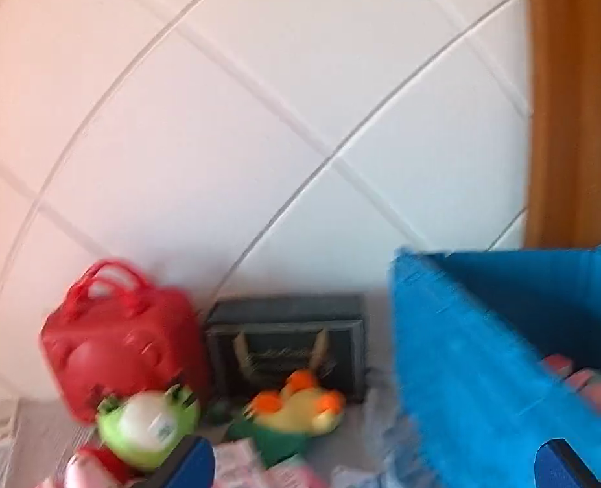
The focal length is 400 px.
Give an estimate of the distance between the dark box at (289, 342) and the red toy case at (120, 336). approximately 26.4 centimetres
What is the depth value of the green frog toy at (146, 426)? approximately 41.0 centimetres
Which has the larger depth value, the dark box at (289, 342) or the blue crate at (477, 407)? the dark box
